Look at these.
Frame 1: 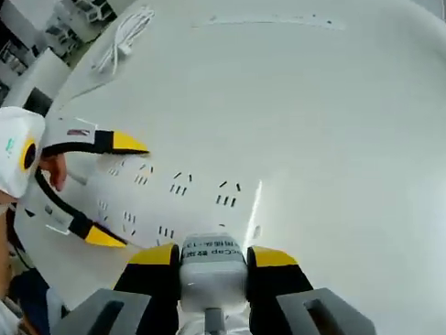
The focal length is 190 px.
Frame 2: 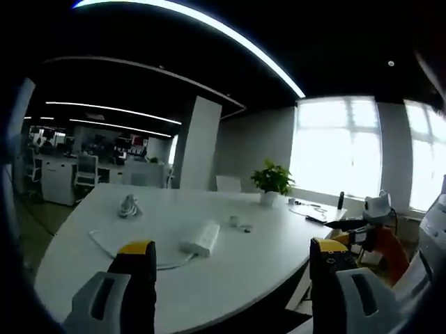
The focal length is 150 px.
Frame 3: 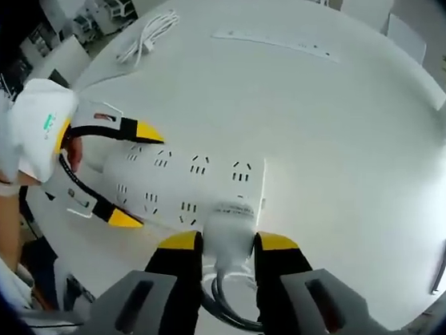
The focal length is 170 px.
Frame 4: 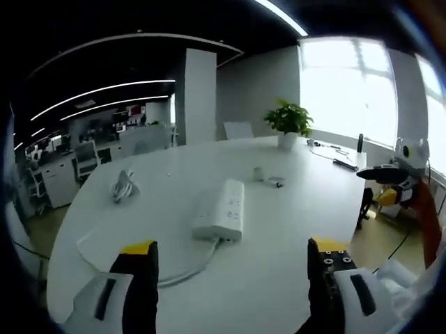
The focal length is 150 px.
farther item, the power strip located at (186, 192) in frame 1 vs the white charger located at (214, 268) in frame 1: The power strip
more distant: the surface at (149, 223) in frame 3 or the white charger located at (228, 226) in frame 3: The surface at (149, 223) in frame 3
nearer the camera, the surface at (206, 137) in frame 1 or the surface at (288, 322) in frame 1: The surface at (288, 322) in frame 1
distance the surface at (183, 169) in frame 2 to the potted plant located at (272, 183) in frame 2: 2275mm
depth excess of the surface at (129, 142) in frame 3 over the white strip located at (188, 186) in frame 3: 31mm
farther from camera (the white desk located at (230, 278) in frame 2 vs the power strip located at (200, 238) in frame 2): The power strip
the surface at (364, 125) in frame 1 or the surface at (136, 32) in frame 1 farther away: The surface at (136, 32) in frame 1
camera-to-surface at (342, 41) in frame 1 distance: 220mm
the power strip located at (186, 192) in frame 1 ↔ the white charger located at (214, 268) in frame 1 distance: 94mm
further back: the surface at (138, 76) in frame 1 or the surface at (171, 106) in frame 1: The surface at (138, 76) in frame 1
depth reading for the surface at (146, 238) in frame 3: 185mm
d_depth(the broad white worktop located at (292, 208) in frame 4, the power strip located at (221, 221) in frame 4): 78mm
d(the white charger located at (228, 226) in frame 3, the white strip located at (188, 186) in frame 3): 77mm
